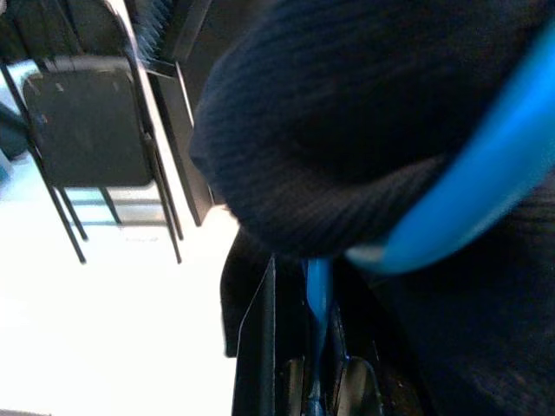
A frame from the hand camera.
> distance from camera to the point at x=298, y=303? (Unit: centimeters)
6.9 centimeters, roughly.
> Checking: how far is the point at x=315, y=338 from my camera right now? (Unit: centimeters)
Looks like 6.8 centimeters.
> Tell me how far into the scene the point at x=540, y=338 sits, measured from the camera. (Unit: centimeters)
Estimated at 6.7 centimeters.
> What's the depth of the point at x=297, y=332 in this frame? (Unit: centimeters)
Roughly 6.5 centimeters from the viewpoint.
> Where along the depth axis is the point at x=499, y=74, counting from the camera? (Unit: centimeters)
The depth is 5.2 centimeters.
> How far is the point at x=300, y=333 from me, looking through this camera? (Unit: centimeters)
That's 6.5 centimeters.
